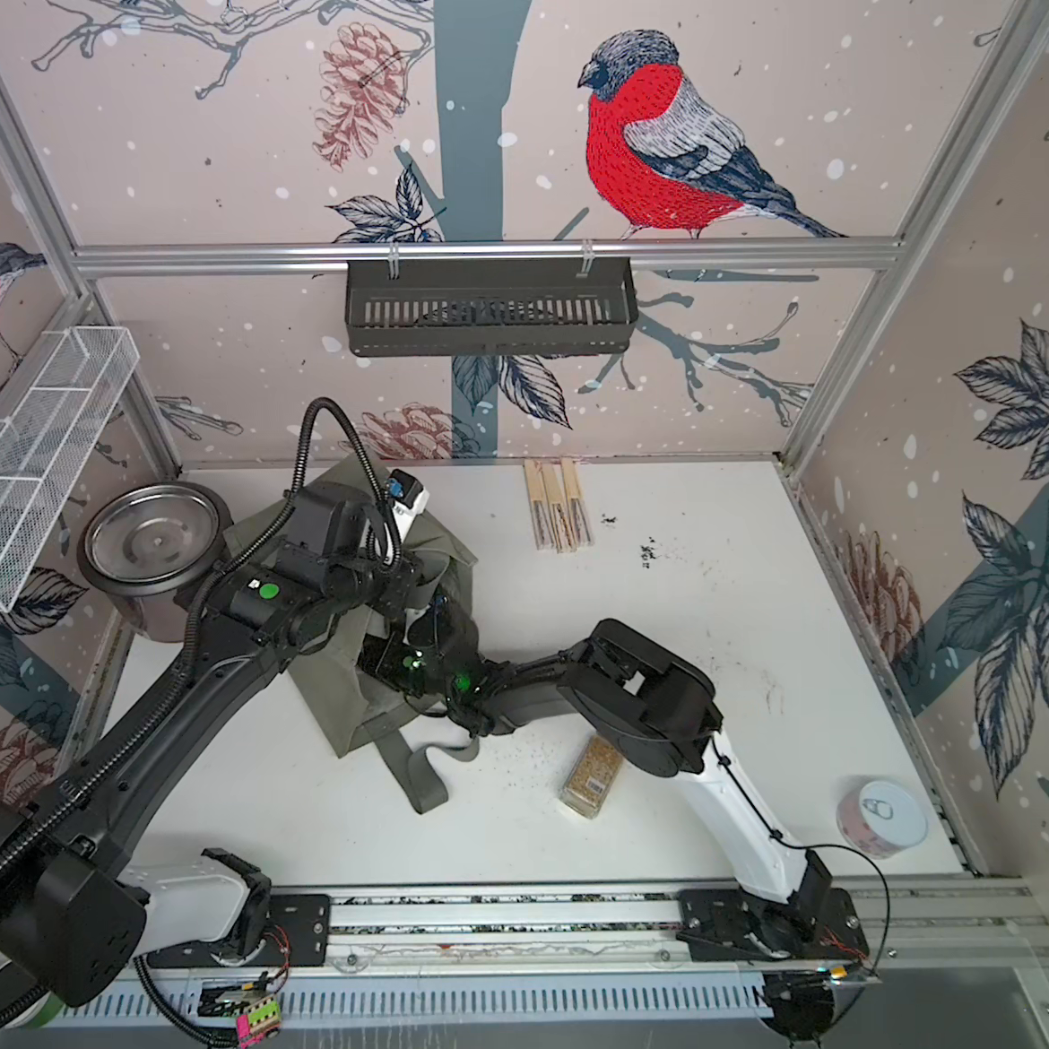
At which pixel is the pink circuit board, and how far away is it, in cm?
(255, 1014), 67.9 cm
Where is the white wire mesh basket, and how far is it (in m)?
(47, 431), 0.845 m
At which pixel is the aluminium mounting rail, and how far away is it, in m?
(914, 926), 0.763 m
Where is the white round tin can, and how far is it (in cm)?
(875, 819), 77.4 cm
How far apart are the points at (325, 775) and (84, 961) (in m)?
0.477
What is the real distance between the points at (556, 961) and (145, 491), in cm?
81.4
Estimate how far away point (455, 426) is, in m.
1.226
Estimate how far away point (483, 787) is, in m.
0.861
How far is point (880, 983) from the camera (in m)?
0.694
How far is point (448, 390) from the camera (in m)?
1.154
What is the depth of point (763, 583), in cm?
106.1
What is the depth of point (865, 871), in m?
0.703
